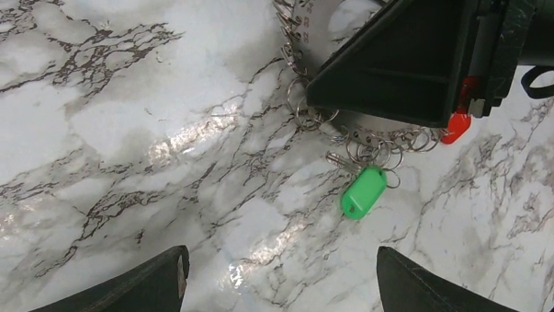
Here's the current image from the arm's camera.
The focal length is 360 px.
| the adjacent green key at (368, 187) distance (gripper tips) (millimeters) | 128 |
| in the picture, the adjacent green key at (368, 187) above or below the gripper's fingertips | above |
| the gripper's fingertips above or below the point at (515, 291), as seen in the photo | above |
